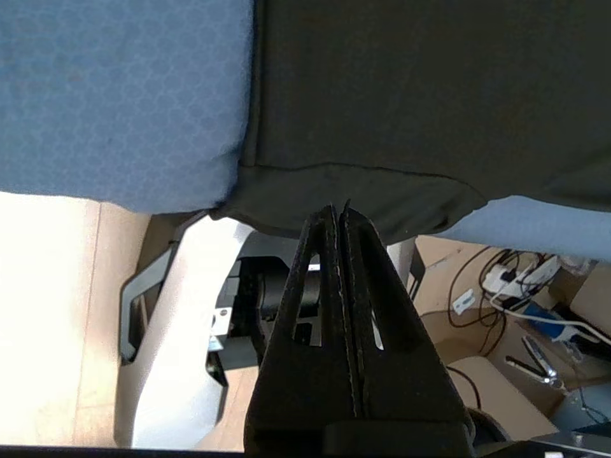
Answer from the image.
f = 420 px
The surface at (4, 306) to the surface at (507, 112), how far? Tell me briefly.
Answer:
roughly 33.6 inches
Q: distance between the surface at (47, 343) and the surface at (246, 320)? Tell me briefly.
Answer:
Estimated: 16.3 inches.
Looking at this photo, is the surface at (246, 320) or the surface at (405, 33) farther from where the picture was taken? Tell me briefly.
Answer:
My answer is the surface at (246, 320).
